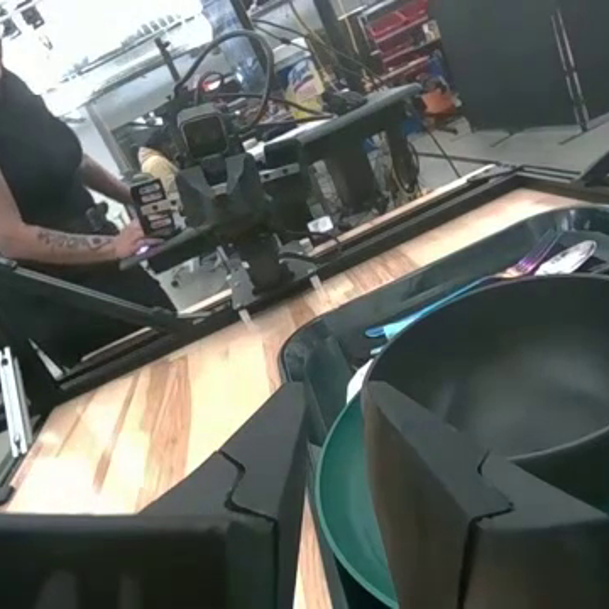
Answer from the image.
Prompt: gap between jaw tips and the dark bowl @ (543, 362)?
Response: 259 mm

